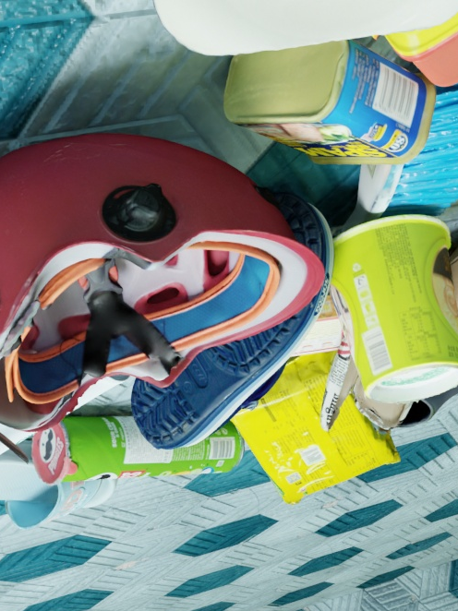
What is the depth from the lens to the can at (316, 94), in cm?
51.3
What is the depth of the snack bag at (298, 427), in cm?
94.5
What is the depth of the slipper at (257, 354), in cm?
70.1
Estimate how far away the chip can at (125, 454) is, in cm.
93.0
